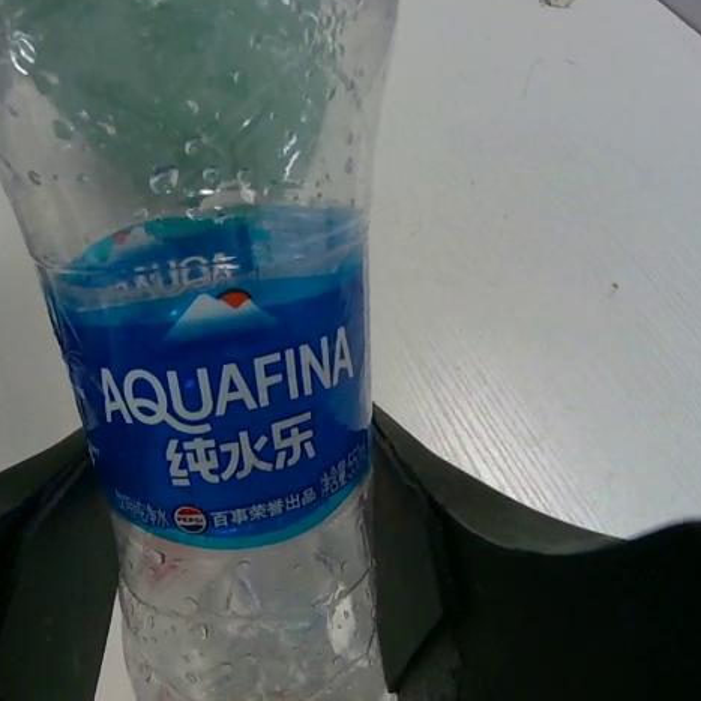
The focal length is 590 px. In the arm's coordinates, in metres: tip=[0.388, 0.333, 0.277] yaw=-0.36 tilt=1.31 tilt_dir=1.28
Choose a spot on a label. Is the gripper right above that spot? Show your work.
Label: at (219, 370)
Going straight down, the gripper lands at: (250, 414)
Gap right in the picture ≈ 0.013 m, after correcting for the viewing angle (in raw pixels, the point is left of the landing spot)
Gap up in the picture ≈ -0.013 m, after correcting for the viewing angle (in raw pixels, the point is above the landing spot)
Picture right, in the arm's axes = (cos(yaw), sin(yaw)) = (cos(-0.36), sin(-0.36)) = (0.936, -0.352)
Picture up, in the arm's axes = (-sin(yaw), cos(yaw)) = (0.352, 0.936)
Move = gap right × picture right + gap up × picture up = 0.013 × (0.936, -0.352) + (-0.013) × (0.352, 0.936) = (0.008, -0.017) m
Goal = tip + move = (0.388, 0.333) + (0.008, -0.017) = (0.396, 0.316) m
Length of the move = √(0.008² + (-0.017)²) = 0.019 m
Lined up (within 0.02 m)? 0.019 < 0.02, so yes
